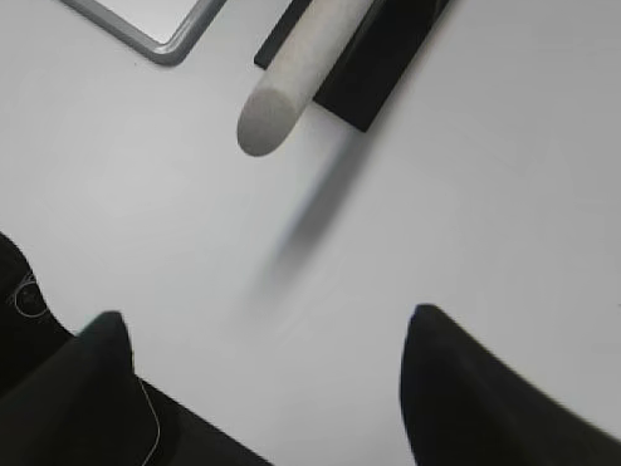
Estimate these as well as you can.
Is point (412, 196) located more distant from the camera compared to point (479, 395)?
yes
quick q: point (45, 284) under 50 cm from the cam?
yes
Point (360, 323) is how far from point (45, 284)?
17.1 cm
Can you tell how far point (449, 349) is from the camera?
10.0 cm
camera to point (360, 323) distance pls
34.4 cm
